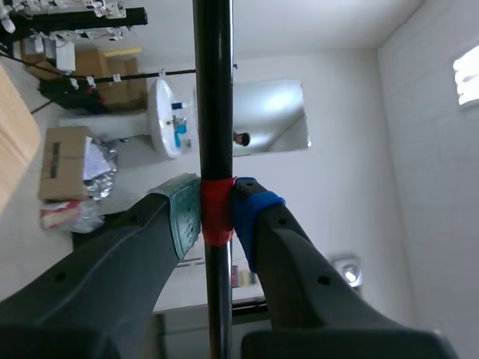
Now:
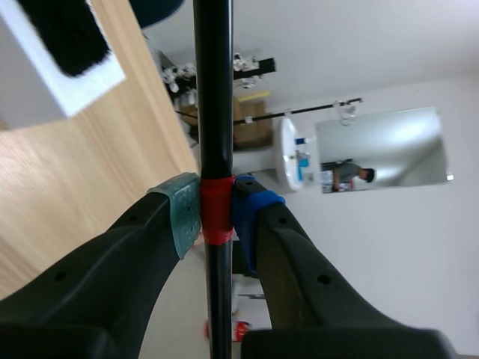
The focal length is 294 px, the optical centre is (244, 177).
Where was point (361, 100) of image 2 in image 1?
[236, 66]
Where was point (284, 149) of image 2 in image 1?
[160, 114]
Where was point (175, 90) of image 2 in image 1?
[11, 29]
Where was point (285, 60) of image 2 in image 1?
[158, 13]
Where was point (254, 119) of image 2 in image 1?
[122, 77]
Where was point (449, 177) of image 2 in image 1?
[309, 144]
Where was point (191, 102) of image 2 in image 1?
[38, 49]
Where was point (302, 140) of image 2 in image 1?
[179, 105]
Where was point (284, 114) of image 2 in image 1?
[158, 74]
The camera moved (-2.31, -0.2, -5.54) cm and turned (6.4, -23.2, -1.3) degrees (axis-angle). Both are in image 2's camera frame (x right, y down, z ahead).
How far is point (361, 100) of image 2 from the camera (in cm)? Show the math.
Same point in image 1: (236, 66)
Lens distortion: small
With the camera's turn undone = (236, 66) rotated by (-6.4, 23.2, 1.3) degrees = (361, 97)
Parallax in y = 97 − 100 = -3 px, too small to triangulate
Depth by eye ≈ 179.2 cm
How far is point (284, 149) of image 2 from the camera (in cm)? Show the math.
Same point in image 1: (160, 114)
Lens distortion: small
With the camera's turn undone = (160, 114) rotated by (-6.4, 23.2, 1.3) degrees = (283, 149)
Parallax in x = 283 − 284 = -1 px, too small to triangulate
Depth by eye ≈ 229.6 cm
